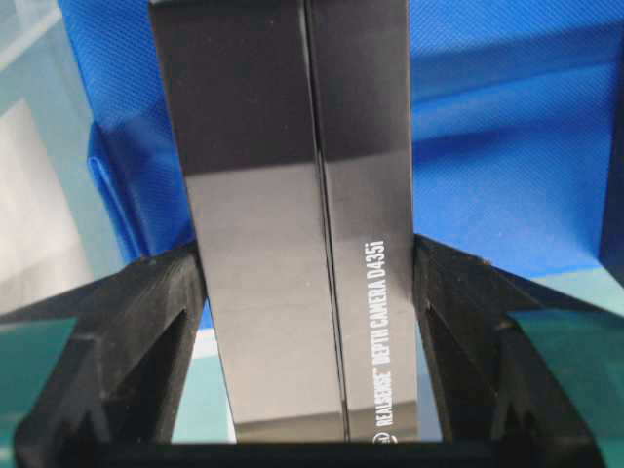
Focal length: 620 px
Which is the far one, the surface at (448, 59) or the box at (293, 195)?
surface at (448, 59)
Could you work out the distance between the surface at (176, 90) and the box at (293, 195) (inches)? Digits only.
1.4
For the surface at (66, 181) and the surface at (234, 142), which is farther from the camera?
surface at (66, 181)
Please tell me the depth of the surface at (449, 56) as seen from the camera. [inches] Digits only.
8.4
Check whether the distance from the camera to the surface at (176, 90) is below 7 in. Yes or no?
yes
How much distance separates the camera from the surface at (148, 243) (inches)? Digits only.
9.1
